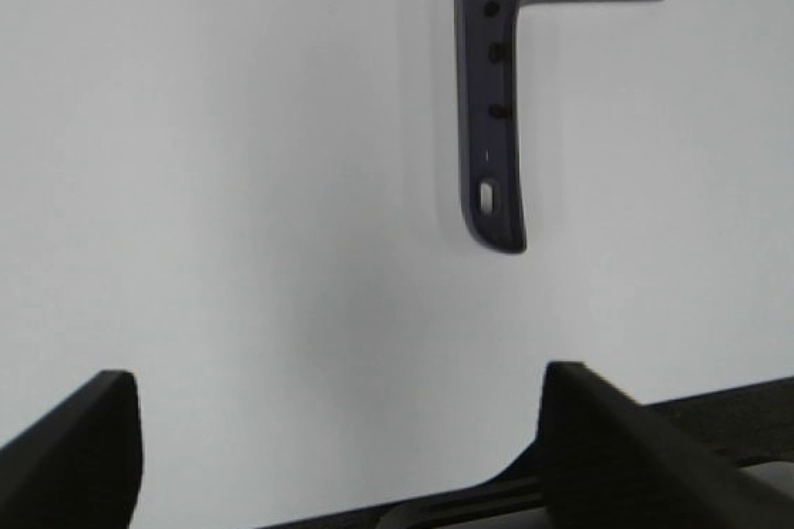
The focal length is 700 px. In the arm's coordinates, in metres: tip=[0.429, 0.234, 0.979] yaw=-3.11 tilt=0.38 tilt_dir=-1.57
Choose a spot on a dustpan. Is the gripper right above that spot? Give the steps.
Dustpan: pixel (494, 94)
Where the gripper would land: (320, 297)
Offset right in the picture ≈ 0.093 m
Offset up in the picture ≈ 0.112 m
Picture right, in the arm's axes = (cos(yaw), sin(yaw)) = (cos(-3.11), sin(-3.11)) = (-1.000, -0.032)
Picture up, in the arm's axes = (-sin(yaw), cos(yaw)) = (0.032, -1.000)
Move = offset right × picture right + offset up × picture up = 0.093 × (-1.000, -0.032) + 0.112 × (0.032, -1.000) = (-0.089, -0.115) m
New position = tip + move = (0.429, 0.234) + (-0.089, -0.115) = (0.340, 0.119) m
Length of the move = √((-0.089)² + (-0.115)²) = 0.145 m
Lined up (within 0.02 m)? 0.145 ≥ 0.02, so no
